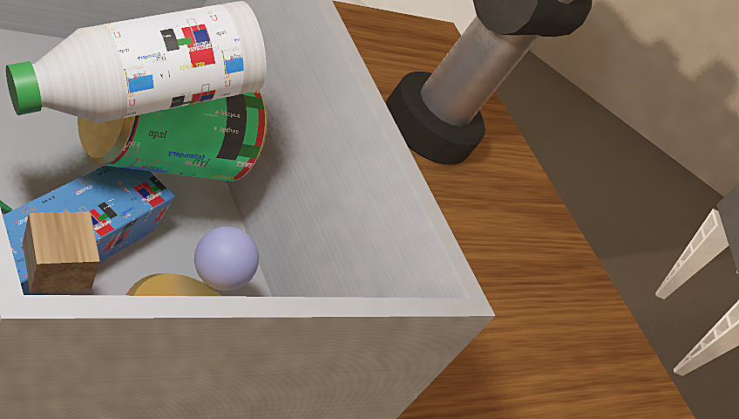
**Relative to pixel [133, 364], how far back does the block at pixel [60, 251] sit in cm? No need to be exact.**
10cm.

**The ball at pixel [227, 258] — depth in cm? No need to be exact.**
77cm.

**What's the depth of the bottle at pixel [145, 65] in this frame in cm? No need to be exact.**
70cm.

**Work out whether pixel [613, 48] or pixel [538, 408] is the more distant one.**
Pixel [613, 48].

